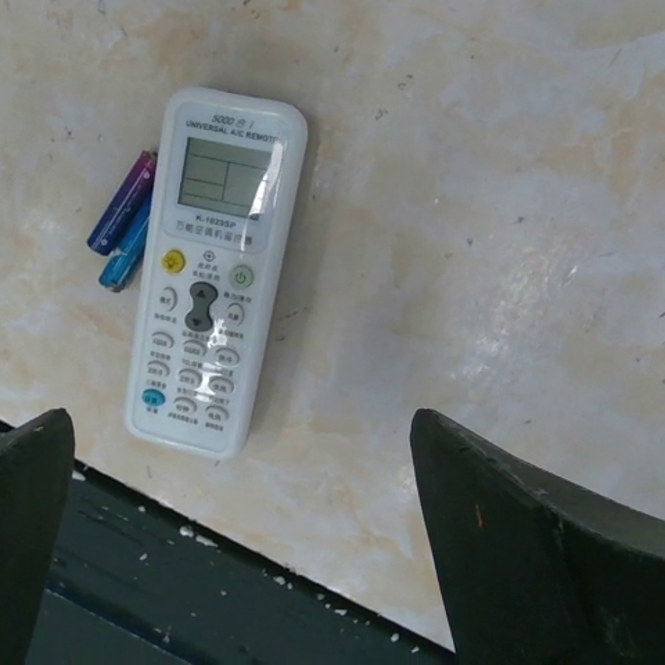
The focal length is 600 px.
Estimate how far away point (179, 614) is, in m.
0.276
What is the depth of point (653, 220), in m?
0.200
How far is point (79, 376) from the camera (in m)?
0.257
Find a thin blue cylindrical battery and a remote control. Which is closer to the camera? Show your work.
Thin blue cylindrical battery: pixel (125, 262), depth ≈ 23.1 cm
Remote control: pixel (234, 137), depth ≈ 19.8 cm
Comparison: 19.8 < 23.1
Closer: remote control
